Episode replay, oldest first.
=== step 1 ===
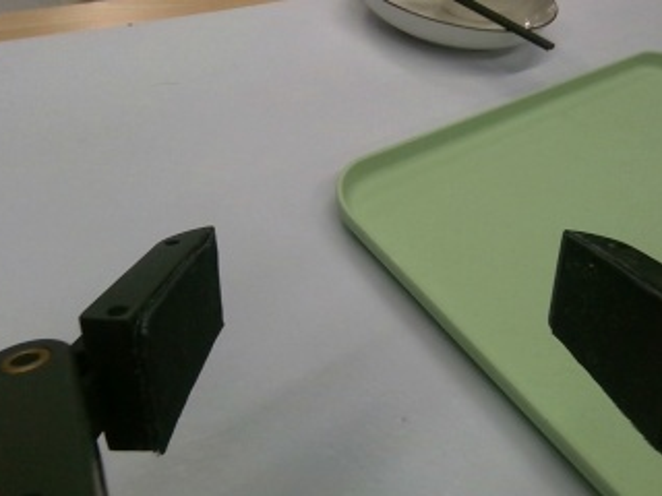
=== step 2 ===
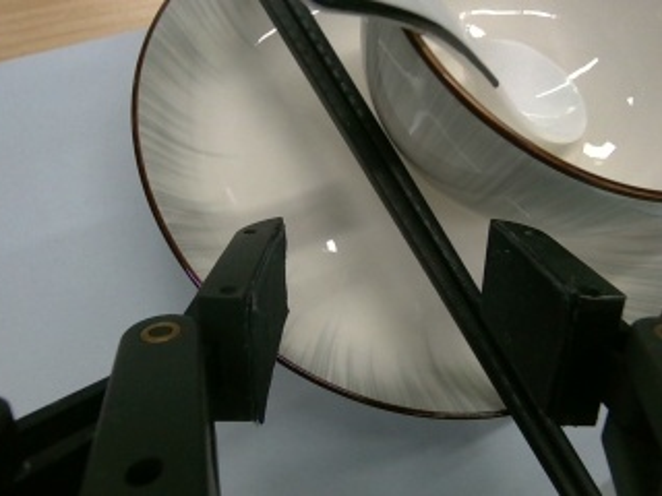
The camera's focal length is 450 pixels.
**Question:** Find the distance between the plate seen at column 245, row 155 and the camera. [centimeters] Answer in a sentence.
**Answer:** The distance between the lens and the plate seen at column 245, row 155 is 15.0 cm.

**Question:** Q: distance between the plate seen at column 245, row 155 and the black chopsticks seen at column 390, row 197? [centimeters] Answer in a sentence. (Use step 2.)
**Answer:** Measured point to point, the plate seen at column 245, row 155 and the black chopsticks seen at column 390, row 197 are 5.5 cm apart.

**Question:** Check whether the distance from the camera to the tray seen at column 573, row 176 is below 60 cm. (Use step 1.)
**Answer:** yes

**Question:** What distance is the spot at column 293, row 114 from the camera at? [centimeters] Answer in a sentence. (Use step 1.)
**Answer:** The distance between the lens and the spot at column 293, row 114 is 28.9 cm.

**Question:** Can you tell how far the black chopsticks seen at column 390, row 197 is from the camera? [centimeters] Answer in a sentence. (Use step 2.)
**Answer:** Looking through the camera, the black chopsticks seen at column 390, row 197 is about 12.1 cm away.

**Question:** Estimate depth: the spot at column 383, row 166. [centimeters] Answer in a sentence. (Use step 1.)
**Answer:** The depth of the spot at column 383, row 166 is 25.1 cm.

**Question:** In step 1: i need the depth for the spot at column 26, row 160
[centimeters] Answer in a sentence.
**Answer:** The spot at column 26, row 160 sits 23.3 cm from the camera.

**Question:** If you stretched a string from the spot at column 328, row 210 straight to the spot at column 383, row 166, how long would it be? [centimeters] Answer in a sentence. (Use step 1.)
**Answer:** Between the spot at column 328, row 210 and the spot at column 383, row 166, the distance is 4.3 cm.

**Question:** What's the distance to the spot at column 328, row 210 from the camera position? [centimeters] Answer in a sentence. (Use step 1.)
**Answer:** The spot at column 328, row 210 has a depth from the camera of 23.6 cm.

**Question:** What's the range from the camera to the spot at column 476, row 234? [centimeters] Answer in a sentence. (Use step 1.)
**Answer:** From the lens, the spot at column 476, row 234 is about 22.9 cm away.

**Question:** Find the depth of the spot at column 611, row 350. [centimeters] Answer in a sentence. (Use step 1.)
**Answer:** The camera is separated from the spot at column 611, row 350 by 8.3 cm.

